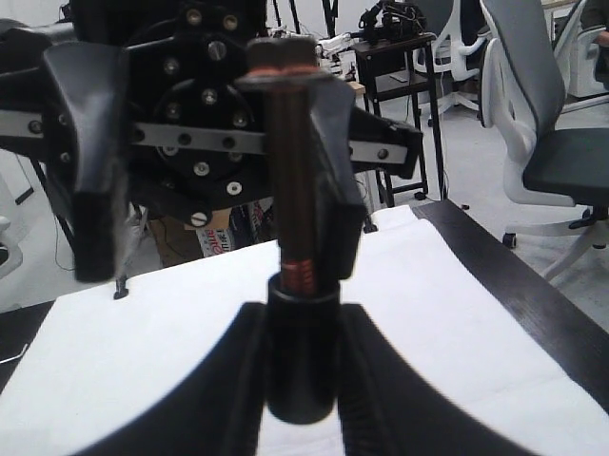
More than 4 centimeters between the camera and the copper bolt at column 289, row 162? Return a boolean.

true

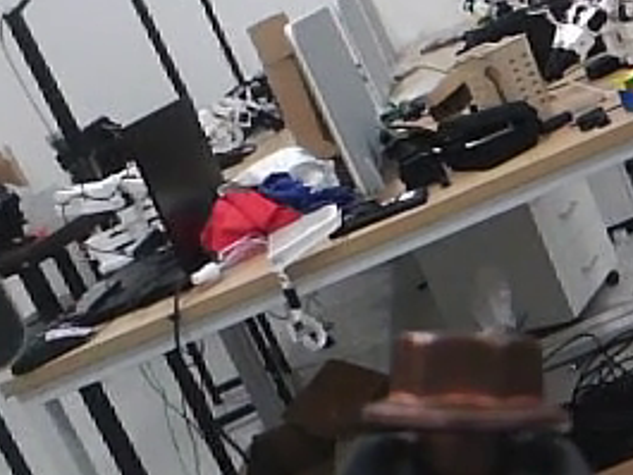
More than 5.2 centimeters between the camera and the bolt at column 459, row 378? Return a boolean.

true

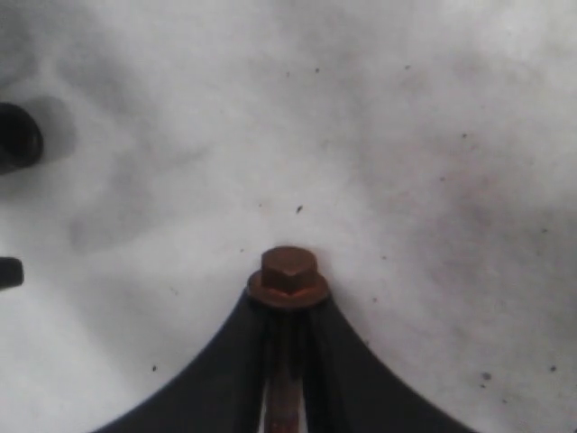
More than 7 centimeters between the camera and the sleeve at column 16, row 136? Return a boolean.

true

